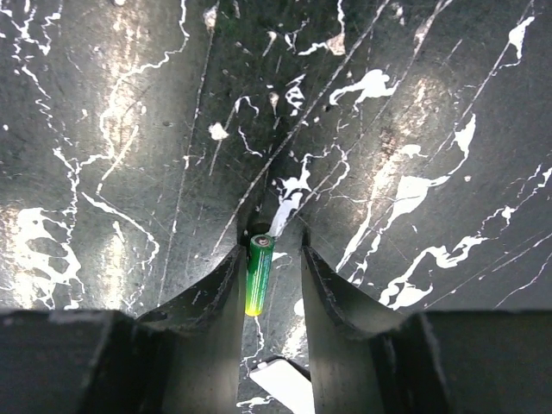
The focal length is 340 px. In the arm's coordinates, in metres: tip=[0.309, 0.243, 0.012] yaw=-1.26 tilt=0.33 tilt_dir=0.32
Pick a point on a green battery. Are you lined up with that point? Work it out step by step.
Green battery: at (261, 245)
Where the gripper would land: (275, 254)
Gap right in the image ≈ -0.005 m
Gap up in the image ≈ 0.006 m
Image right, in the arm's axes = (cos(yaw), sin(yaw)) = (cos(-1.26), sin(-1.26)) = (0.306, -0.952)
Image up, in the arm's axes = (-sin(yaw), cos(yaw)) = (0.952, 0.306)
Move = gap right × image right + gap up × image up = -0.005 × (0.306, -0.952) + 0.006 × (0.952, 0.306) = (0.004, 0.007) m
New position = tip + move = (0.309, 0.243) + (0.004, 0.007) = (0.313, 0.250) m
Length of the move = √(0.004² + 0.007²) = 0.008 m
Lined up (within 0.02 m)? 0.008 < 0.02, so yes
